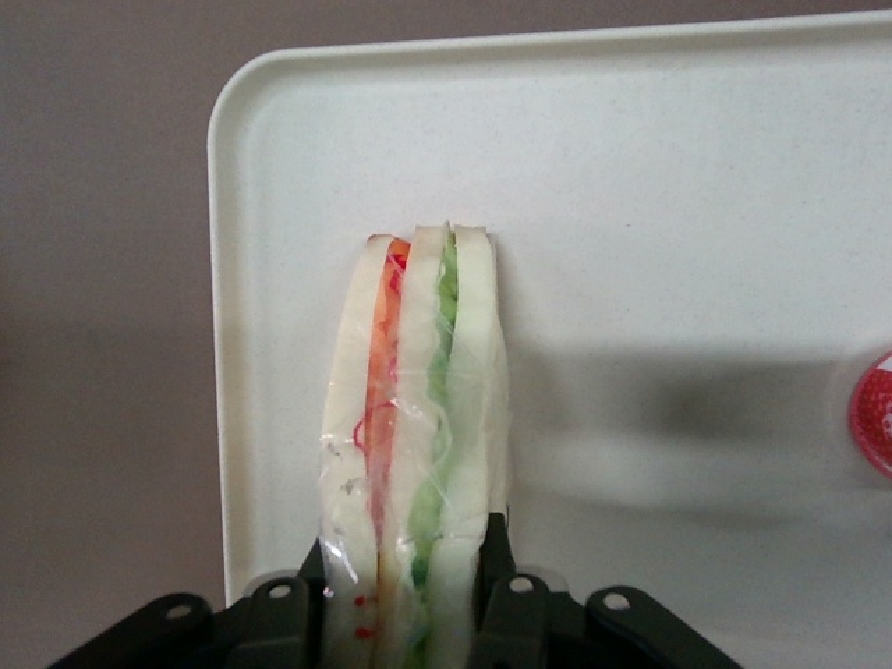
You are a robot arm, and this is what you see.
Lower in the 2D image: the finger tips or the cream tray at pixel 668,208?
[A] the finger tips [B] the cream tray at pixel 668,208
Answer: A
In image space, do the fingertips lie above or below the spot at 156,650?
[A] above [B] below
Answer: A
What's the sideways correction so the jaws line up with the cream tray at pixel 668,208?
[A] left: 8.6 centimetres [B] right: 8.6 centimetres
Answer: B
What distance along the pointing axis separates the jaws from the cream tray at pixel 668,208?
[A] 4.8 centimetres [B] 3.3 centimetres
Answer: B
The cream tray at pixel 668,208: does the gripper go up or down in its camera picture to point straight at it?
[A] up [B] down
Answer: A
